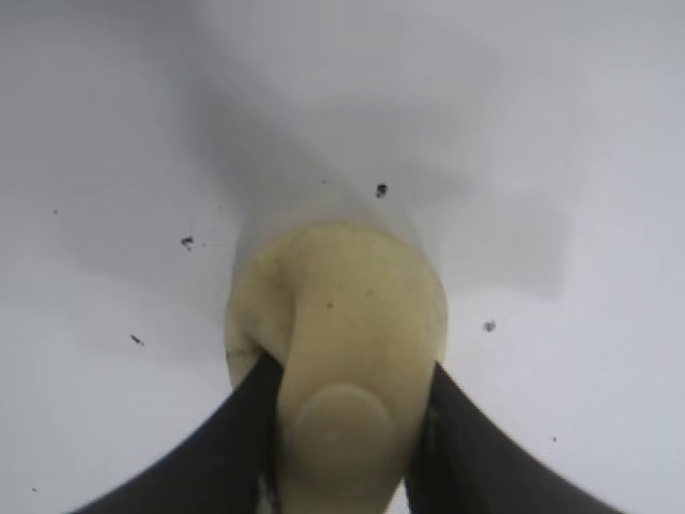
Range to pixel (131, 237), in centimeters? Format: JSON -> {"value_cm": 13.2}
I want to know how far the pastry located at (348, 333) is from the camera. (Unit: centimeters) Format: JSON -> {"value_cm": 9.7}
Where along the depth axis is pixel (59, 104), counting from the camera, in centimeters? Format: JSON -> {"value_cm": 12.4}
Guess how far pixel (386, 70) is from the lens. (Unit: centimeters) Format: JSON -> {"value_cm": 12.2}
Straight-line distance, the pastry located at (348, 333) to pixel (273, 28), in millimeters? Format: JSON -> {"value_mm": 69}
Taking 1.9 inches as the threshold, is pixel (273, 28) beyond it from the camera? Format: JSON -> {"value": true}
